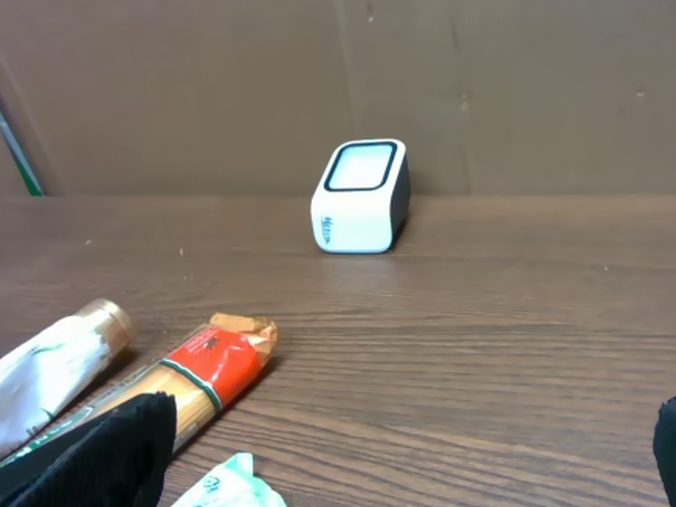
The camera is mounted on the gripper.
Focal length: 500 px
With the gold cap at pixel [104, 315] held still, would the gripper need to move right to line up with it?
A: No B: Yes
A: No

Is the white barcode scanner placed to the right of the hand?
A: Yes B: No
B: No

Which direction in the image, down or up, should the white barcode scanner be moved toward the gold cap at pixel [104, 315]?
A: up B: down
B: down

